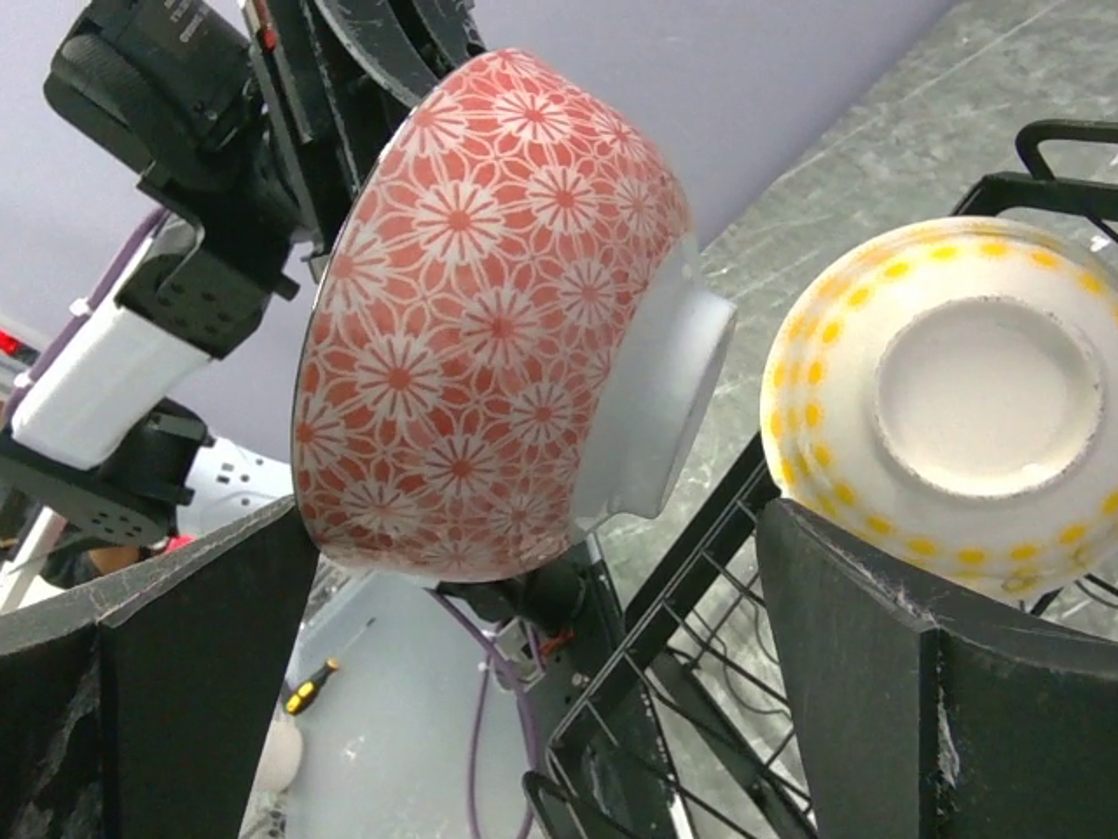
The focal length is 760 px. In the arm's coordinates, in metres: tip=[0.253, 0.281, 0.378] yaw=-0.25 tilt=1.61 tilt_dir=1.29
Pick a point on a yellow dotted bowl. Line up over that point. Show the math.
Yellow dotted bowl: pixel (972, 394)
Going straight down, the gripper lands at: (538, 511)
Gap right in the picture ≈ 0.068 m
Gap up in the picture ≈ 0.048 m
Picture right, in the arm's axes = (cos(yaw), sin(yaw)) = (cos(-0.25), sin(-0.25)) = (0.969, -0.247)
Picture up, in the arm's axes = (-sin(yaw), cos(yaw)) = (0.247, 0.969)
Move = gap right × picture right + gap up × picture up = 0.068 × (0.969, -0.247) + 0.048 × (0.247, 0.969) = (0.078, 0.030) m
New position = tip + move = (0.253, 0.281) + (0.078, 0.030) = (0.331, 0.311) m
Length of the move = √(0.078² + 0.030²) = 0.084 m
Lined up before moving (within 0.02 m)? 0.084 ≥ 0.02, so no
